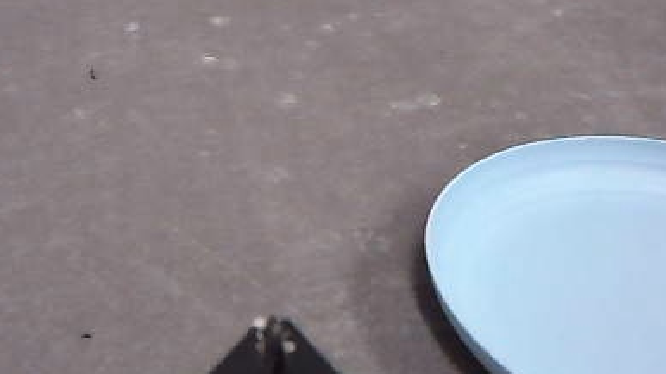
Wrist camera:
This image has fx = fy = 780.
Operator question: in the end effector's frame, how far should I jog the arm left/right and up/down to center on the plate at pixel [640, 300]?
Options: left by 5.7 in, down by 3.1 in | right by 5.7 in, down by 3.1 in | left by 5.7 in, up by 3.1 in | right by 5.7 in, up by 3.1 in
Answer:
right by 5.7 in, down by 3.1 in
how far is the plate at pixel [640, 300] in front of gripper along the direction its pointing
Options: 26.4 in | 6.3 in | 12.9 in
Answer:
6.3 in
